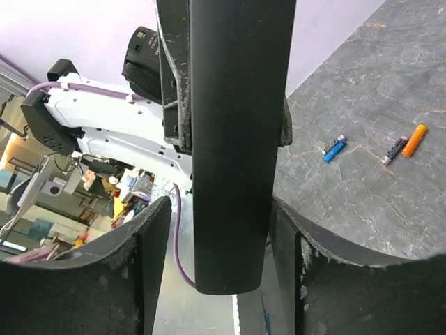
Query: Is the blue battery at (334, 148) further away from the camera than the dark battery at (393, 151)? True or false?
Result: True.
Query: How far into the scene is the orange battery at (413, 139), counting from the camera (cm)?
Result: About 33.4 cm.
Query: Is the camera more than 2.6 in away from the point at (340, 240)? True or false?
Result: True.
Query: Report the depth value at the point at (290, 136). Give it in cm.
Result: Approximately 11.8 cm.
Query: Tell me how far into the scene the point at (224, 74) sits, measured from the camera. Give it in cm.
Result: The camera is 10.1 cm from the point at (224, 74).
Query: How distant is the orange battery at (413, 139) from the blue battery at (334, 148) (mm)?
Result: Around 115 mm, point to point.
